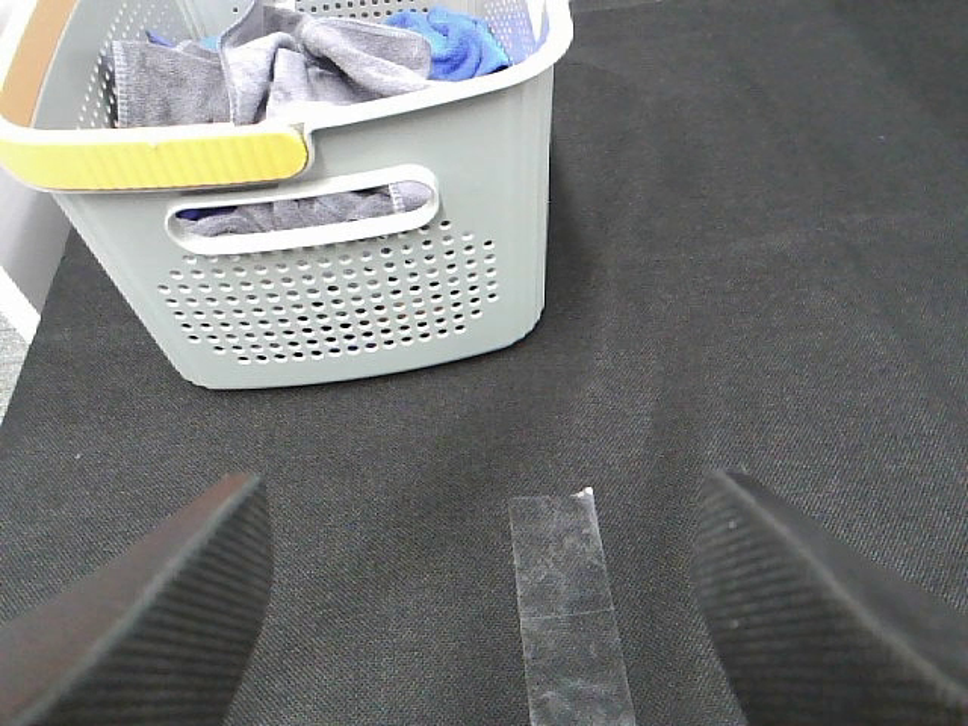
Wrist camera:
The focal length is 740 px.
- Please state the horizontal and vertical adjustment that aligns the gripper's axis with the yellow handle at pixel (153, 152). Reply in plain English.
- In its own frame, the gripper should go toward the yellow handle at pixel (153, 152) by 12.7cm left and 3.2cm up.
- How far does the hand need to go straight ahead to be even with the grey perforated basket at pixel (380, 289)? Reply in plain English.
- Ignoring sideways offset, the grey perforated basket at pixel (380, 289) is ahead of the fingertips along the tool axis by 26.4cm.
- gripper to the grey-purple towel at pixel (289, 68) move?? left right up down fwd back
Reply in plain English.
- For the jaws to reach the grey-purple towel at pixel (289, 68), they need to travel 11.4cm left, 5.8cm up and 39.7cm forward.
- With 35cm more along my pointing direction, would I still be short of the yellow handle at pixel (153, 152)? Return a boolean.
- false
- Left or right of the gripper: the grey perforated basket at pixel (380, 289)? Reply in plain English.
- With respect to the fingers, the grey perforated basket at pixel (380, 289) is located on the left.
